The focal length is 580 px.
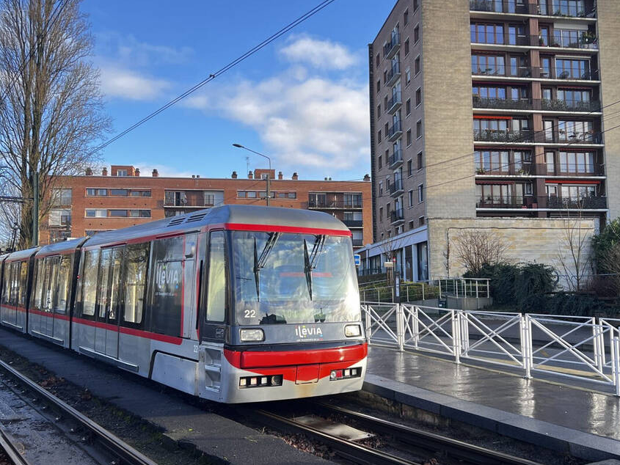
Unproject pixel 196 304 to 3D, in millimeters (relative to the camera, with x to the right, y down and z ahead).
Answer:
(-1588, 1004, 8163)

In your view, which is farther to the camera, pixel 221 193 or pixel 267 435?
pixel 221 193

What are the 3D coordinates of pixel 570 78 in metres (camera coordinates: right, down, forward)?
(21.47, -12.67, 46.43)

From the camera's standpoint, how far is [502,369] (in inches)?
441

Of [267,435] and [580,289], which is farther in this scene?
[580,289]

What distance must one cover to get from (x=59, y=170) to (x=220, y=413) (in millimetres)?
24848

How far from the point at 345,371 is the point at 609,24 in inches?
1944

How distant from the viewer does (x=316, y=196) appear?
7238 centimetres

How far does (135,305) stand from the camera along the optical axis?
33.2 ft

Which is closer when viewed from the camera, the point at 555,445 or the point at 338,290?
the point at 555,445

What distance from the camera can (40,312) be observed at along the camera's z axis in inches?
653

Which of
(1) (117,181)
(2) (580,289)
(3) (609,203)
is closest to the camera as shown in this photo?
(2) (580,289)

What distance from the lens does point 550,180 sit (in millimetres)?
45787

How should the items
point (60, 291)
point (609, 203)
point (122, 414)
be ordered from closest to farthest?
point (122, 414)
point (60, 291)
point (609, 203)

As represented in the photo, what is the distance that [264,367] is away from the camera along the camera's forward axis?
7.53 meters

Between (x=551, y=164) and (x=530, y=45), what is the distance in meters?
9.80

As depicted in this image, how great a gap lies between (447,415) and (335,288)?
7.77 feet

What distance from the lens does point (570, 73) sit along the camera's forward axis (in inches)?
1861

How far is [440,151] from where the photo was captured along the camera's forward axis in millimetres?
43766

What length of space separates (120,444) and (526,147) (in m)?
44.4

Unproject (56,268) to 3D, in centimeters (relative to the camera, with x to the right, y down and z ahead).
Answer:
(-647, 93, 1511)

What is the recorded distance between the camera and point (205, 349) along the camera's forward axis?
25.8ft

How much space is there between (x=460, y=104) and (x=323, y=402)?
128 feet
